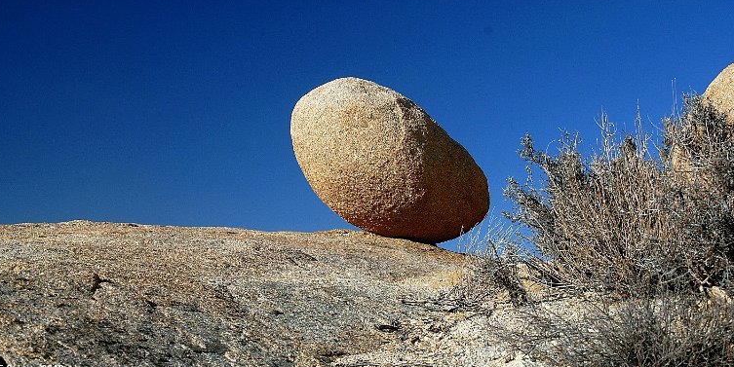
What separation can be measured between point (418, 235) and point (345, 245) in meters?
1.72

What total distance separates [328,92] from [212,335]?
6.39 metres

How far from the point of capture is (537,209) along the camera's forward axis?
223 inches

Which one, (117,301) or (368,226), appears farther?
(368,226)

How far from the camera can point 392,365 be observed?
3989 millimetres

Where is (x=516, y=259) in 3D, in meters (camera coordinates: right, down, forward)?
(1.14, 0.58, 5.31)

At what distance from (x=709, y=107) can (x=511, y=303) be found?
2395 mm

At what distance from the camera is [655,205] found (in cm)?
452

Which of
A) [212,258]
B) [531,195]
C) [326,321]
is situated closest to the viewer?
[326,321]

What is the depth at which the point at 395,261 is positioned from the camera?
27.2ft

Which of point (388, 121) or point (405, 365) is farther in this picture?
point (388, 121)

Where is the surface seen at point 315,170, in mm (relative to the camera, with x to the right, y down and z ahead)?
(-752, -185, 10079)

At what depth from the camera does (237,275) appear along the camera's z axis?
618cm

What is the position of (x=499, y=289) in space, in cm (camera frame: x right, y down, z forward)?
(101, 81, 529)

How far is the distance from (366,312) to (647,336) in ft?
8.00

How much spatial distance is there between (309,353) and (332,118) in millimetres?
5922

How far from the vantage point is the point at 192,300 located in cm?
495

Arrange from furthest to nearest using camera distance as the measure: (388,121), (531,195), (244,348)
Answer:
(388,121) → (531,195) → (244,348)

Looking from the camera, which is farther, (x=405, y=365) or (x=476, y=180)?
(x=476, y=180)

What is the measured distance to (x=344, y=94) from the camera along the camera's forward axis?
1001 centimetres

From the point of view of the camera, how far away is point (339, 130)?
9.75m

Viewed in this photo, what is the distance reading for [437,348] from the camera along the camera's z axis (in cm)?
431

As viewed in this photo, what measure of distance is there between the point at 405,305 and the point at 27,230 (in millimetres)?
5429
